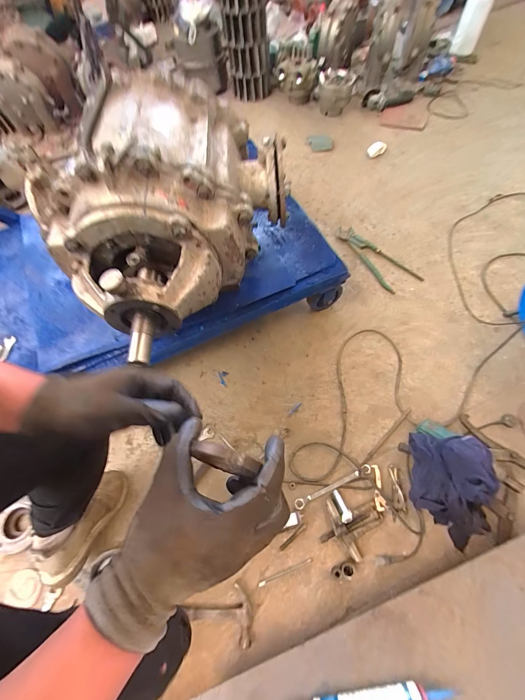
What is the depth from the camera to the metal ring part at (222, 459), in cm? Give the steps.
Edges: (192, 445), (258, 473)
Physical size parallel to the image plane: about 6.4 cm
Size in pixels = sqrt((258 - 192)^2 + (473 - 445)^2) = 72 px
Focal length: about 310 px
Distance = focal length * physical size / size in pixels = 310 * 6.4 / 72 = 27.6 cm
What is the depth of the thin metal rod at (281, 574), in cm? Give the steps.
Edges: (257, 585), (312, 558)
Physical size parallel to the image plane: about 16.7 cm
Size in pixels = sqrt((312 - 257)^2 + (585 - 558)^2) = 61 px
Distance = focal length * physical size / size in pixels = 310 * 16.7 / 61 = 84.9 cm
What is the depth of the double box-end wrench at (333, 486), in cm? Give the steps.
Edges: (294, 507), (371, 468)
Physical size parallel to the image plane: about 25.8 cm
Size in pixels = sqrt((371 - 294)^2 + (507 - 468)^2) = 86 px
Distance = focal length * physical size / size in pixels = 310 * 25.8 / 86 = 93.0 cm
